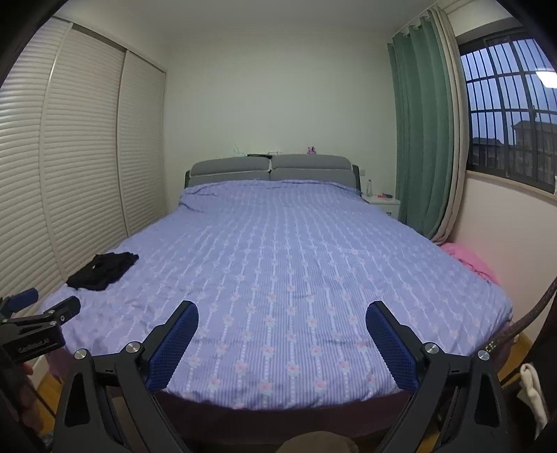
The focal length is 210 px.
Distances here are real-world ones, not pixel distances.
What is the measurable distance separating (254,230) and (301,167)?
4.510ft

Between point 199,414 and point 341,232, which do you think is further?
point 341,232

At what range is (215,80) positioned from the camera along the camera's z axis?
2021 mm

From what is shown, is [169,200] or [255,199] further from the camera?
[169,200]

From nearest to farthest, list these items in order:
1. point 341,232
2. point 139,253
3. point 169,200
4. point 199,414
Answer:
point 199,414, point 139,253, point 341,232, point 169,200

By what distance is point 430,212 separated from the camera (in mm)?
1638

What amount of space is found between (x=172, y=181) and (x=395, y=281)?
262.6 cm

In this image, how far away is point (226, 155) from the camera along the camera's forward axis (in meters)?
2.313

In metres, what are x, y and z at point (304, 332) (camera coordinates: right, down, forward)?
(0.065, 0.209, 0.439)

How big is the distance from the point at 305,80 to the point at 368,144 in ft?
3.600

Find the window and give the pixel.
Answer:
(508,115)

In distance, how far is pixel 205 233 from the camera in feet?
3.229

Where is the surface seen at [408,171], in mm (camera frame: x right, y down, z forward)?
(1537, -782, 2015)

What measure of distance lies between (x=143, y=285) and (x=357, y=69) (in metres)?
3.045

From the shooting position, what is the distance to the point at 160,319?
0.461m

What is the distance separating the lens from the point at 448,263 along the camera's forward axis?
64.5cm

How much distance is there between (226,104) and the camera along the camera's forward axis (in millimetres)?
2123

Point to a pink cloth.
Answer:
(468, 260)

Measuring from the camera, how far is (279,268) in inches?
26.70
